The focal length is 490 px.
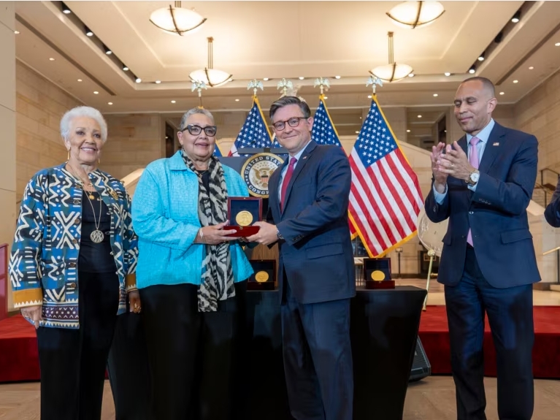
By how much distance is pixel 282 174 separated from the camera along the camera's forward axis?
2536 mm

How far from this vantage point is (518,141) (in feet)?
7.59

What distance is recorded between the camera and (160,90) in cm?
1526

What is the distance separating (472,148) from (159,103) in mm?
15610

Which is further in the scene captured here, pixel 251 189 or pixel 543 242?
pixel 543 242

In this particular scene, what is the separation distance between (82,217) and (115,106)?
15976mm

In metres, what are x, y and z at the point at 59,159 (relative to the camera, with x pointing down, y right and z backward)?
(-1.61, -7.03, -16.05)

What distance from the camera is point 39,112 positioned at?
567 inches

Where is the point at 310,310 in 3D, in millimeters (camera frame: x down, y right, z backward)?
(462, 142, -2264)

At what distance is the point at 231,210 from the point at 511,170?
135 centimetres

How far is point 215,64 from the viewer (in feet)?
44.2

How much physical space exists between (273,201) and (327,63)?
11.6 metres

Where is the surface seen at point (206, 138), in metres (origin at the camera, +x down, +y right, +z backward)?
(-0.36, -0.37, -2.47)

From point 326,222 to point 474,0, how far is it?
9.39 meters

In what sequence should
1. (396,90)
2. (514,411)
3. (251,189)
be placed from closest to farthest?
(514,411), (251,189), (396,90)

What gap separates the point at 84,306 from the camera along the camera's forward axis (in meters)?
2.23

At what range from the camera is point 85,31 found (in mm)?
11408

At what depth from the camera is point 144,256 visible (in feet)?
7.97

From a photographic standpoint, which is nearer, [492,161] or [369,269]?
[492,161]

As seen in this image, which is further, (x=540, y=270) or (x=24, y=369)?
(x=540, y=270)

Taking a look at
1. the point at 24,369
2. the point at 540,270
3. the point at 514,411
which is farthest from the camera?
the point at 540,270

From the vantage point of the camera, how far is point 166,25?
9099 millimetres

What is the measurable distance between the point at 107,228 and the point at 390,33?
35.1 feet
